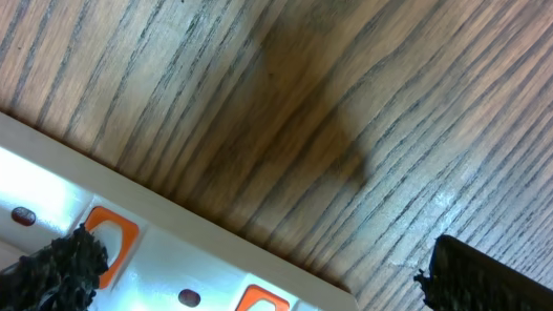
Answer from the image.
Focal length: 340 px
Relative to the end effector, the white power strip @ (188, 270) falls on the left.
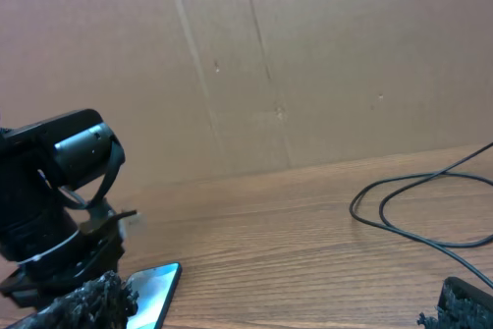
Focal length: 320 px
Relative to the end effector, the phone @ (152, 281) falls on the left.
